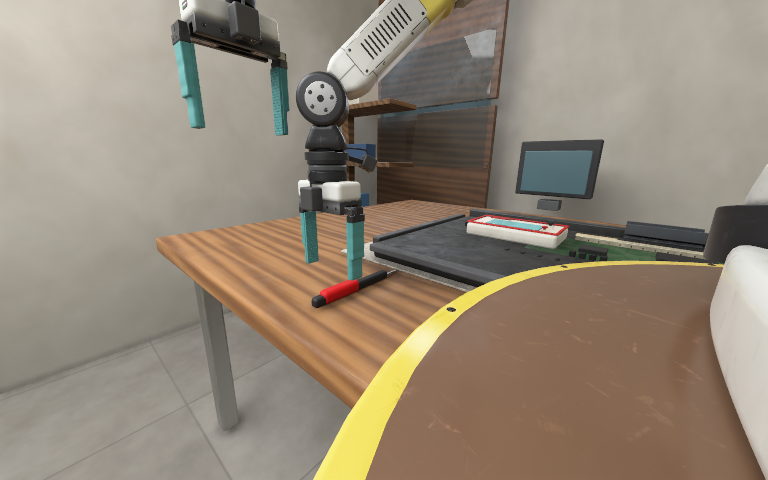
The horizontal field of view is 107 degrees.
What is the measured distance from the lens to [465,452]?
91 millimetres

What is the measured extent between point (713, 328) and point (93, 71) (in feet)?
6.494

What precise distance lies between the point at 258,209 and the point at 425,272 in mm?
1634

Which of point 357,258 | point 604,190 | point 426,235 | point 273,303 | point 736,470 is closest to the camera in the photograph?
point 736,470

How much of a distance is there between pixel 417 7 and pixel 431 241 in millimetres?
464

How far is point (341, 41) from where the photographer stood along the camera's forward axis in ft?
7.124

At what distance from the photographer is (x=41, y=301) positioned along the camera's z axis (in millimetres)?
1269

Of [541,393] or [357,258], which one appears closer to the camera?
[541,393]

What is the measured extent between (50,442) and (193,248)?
1002mm

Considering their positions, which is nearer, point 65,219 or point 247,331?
point 65,219

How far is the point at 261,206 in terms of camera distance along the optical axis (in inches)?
76.40

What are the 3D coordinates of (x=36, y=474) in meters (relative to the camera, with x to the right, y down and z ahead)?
(-1.114, 0.752, 0.922)

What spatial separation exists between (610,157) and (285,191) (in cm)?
204.9

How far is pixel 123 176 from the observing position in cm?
139.5

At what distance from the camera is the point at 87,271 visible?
1361mm

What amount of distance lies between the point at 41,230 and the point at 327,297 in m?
1.571

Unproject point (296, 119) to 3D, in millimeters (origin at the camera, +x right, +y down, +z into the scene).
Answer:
(-613, -844, 2015)

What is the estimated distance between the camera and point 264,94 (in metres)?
1.820

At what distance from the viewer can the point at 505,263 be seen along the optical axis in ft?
1.869

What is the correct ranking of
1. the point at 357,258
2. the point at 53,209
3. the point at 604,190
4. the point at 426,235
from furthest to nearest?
the point at 604,190
the point at 53,209
the point at 426,235
the point at 357,258

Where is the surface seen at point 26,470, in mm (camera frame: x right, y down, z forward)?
(-1160, 748, 933)

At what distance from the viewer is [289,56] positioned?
1.896 metres

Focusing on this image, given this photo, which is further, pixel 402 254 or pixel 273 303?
pixel 402 254
